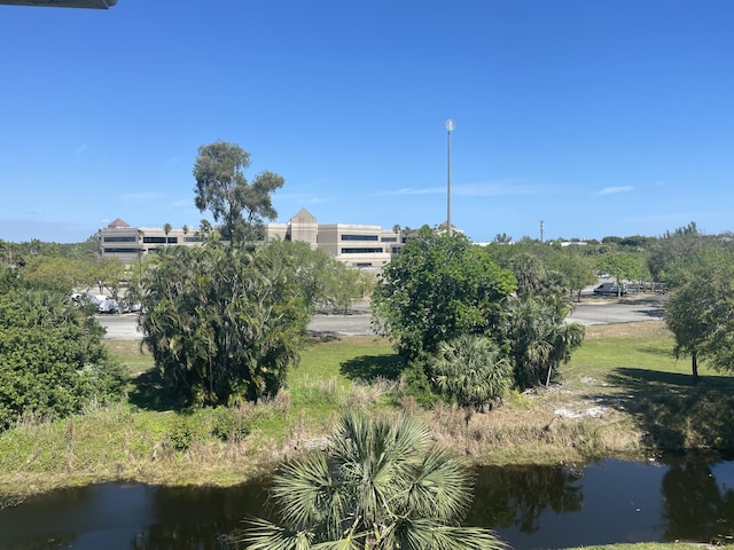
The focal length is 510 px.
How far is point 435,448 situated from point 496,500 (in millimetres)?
8567

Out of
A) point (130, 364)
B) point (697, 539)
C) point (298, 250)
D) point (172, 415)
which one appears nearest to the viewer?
point (697, 539)

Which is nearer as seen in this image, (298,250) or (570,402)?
(570,402)

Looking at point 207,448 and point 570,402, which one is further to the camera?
point 570,402

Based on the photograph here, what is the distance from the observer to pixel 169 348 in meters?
20.8

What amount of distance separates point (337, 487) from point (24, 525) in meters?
11.9

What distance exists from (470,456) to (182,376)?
12.5 metres

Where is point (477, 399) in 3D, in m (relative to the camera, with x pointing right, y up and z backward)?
(4.87, -5.47, -22.22)

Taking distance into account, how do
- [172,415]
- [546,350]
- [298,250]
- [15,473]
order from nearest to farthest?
[15,473], [172,415], [546,350], [298,250]

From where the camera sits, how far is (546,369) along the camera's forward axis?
26.4 metres

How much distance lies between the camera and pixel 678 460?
64.7ft

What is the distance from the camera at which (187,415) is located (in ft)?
69.3

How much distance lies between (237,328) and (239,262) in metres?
2.80

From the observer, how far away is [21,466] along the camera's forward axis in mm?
17828

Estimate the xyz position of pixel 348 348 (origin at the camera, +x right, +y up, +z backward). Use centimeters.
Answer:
(-133, -522, -3562)

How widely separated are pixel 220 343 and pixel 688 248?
74910 millimetres

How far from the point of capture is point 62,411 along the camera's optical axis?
20.2 m

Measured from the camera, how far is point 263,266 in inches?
884

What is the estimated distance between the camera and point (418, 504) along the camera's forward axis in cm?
860

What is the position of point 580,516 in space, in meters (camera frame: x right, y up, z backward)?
(6.67, -7.53, -15.76)

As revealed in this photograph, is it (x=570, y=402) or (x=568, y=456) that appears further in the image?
(x=570, y=402)

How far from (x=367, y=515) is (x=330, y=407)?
14312mm

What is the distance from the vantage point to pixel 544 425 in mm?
21125
